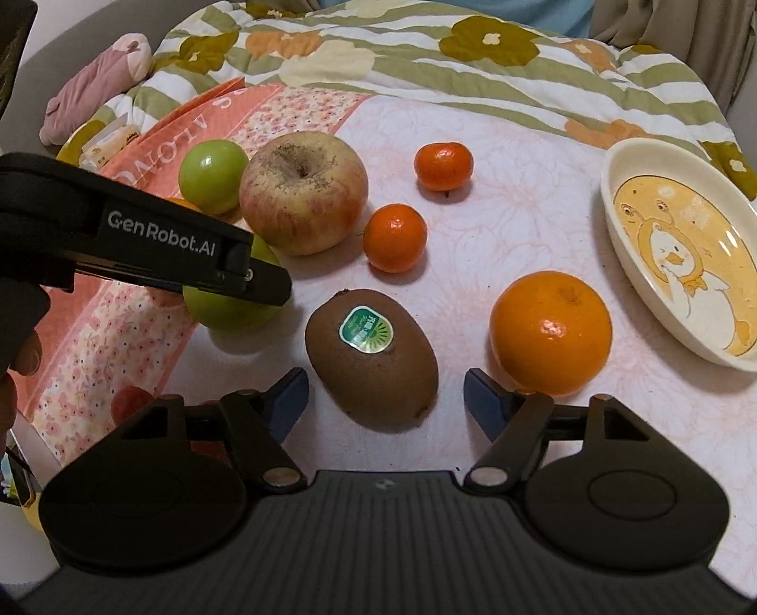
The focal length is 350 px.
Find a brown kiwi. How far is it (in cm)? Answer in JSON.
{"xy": [372, 353], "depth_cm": 13.8}
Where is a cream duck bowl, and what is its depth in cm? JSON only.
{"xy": [608, 199], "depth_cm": 17.4}
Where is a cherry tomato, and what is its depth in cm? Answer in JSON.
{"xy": [130, 402], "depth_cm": 14.5}
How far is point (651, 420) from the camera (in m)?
0.14
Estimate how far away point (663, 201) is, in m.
0.21
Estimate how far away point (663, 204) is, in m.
0.21
